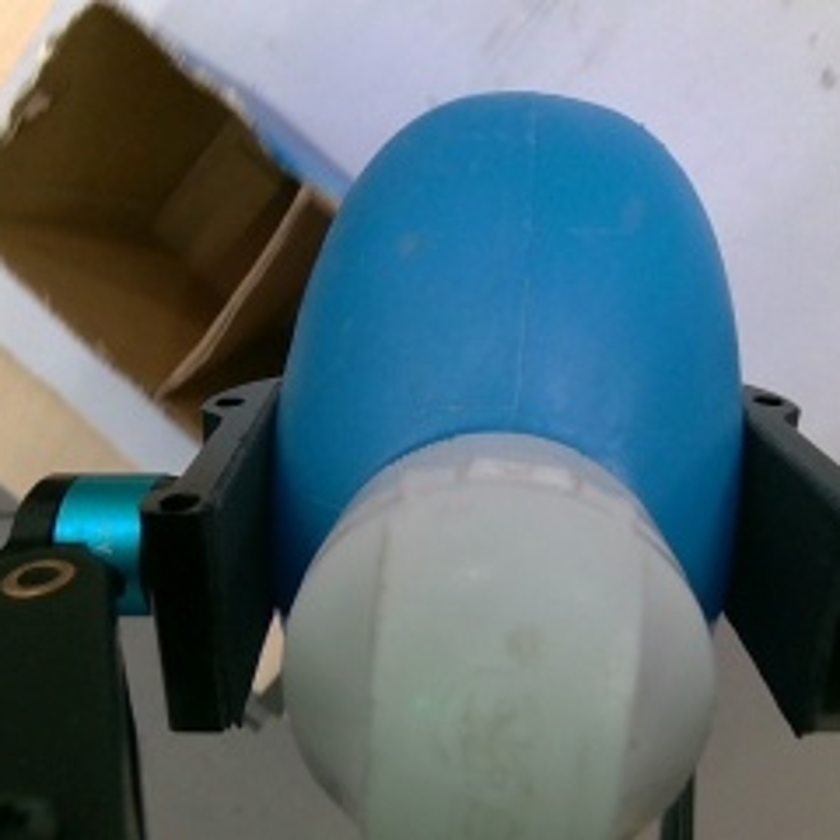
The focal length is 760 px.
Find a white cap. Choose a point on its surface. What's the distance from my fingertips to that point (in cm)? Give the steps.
Where the fingertips would meet: at (492, 463), depth: about 11.2 cm
White cap: at (498, 645), depth: about 5.8 cm
Forward = object depth - fingertip depth = 5.8 - 11.2 = -5.4 cm
Right of the fingertips: about -0.5 cm
Down from the fingertips: about 1.1 cm
Straight-line distance = sqrt(forward^2 + right^2 + down^2) = sqrt((-5.4)^2 + (-0.5)^2 + 1.1^2) = 5.5 cm
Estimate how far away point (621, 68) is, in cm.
38.9
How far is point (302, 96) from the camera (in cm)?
41.2
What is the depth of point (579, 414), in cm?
8.3
